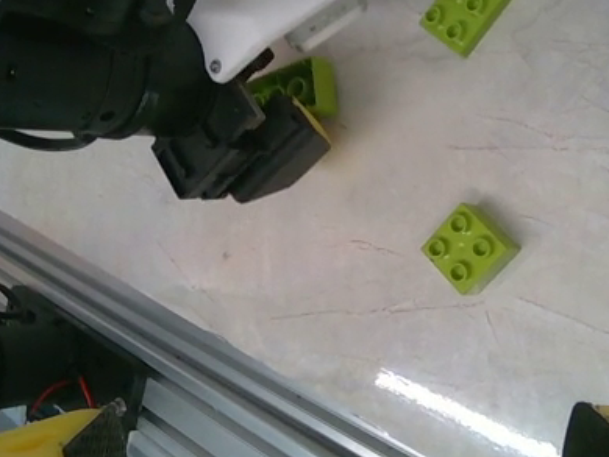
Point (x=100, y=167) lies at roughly 50.9 centimeters from the camera.
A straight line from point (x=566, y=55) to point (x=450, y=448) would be 19.9 centimeters long.
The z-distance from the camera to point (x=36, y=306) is 54.0 centimeters.
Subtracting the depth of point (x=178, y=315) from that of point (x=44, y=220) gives 11.6 centimeters.
